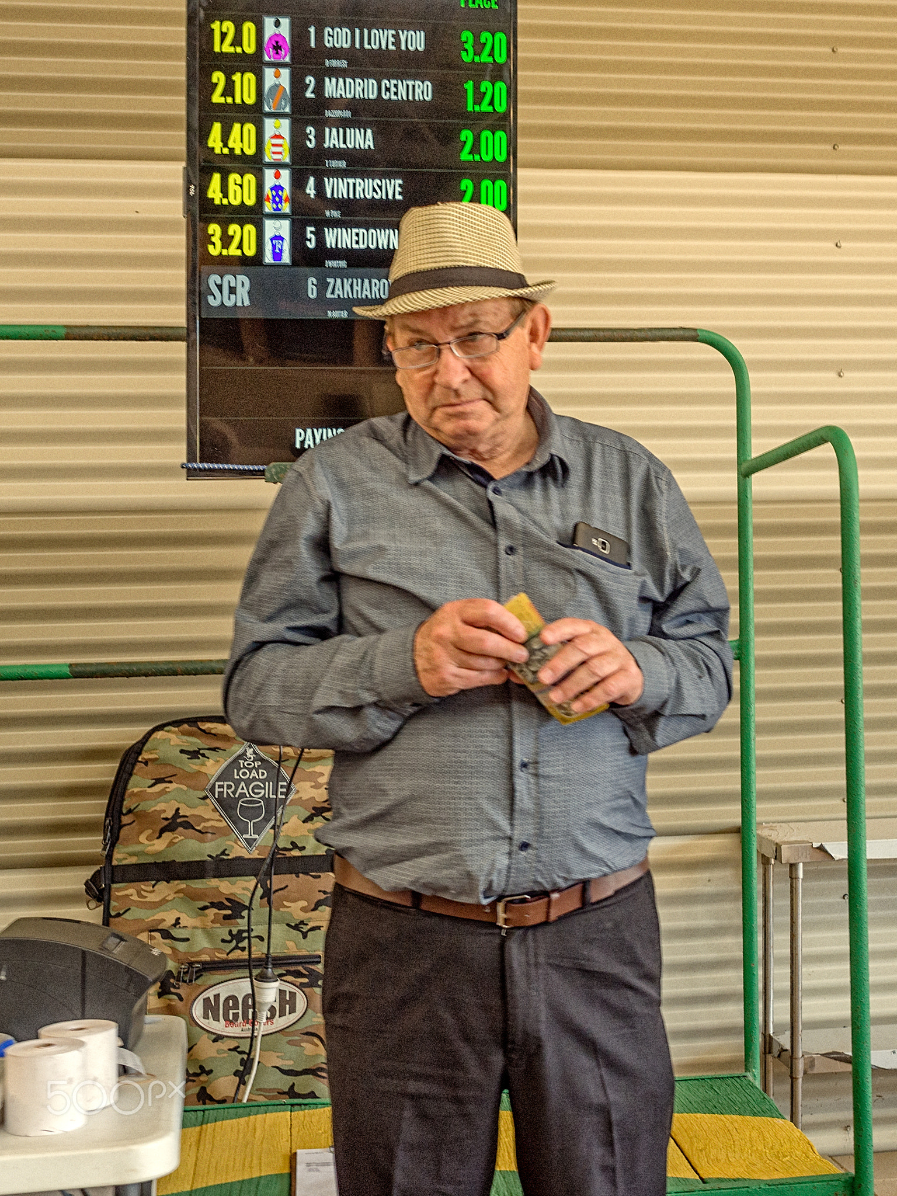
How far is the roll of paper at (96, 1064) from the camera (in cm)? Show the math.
Opposite edges: (86, 1019), (87, 1112)
Actual size ≈ 10.3 cm
Size in pixels = √((87 − 86)² + (1112 − 1019)²) = 93 px
Focal length ≈ 1140 px
Depth = focal length × actual size ÷ size in pixels = 1140 × 10.3 ÷ 93 = 126.3 cm
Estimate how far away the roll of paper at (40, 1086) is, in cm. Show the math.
Opposite edges: (44, 1038), (44, 1134)
Actual size ≈ 10.2 cm
Size in pixels = 1134 − 1038 = 96 px
Depth = focal length × actual size ÷ size in pixels = 1140 × 10.2 ÷ 96 = 121.1 cm
